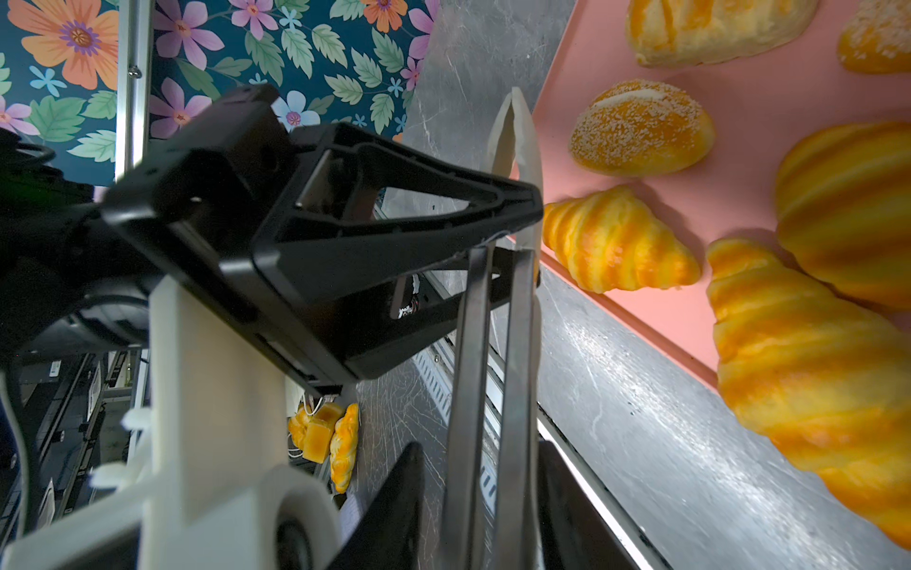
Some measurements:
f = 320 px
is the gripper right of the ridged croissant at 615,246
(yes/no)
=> No.
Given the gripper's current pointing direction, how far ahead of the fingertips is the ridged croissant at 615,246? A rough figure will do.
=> 16 centimeters forward.
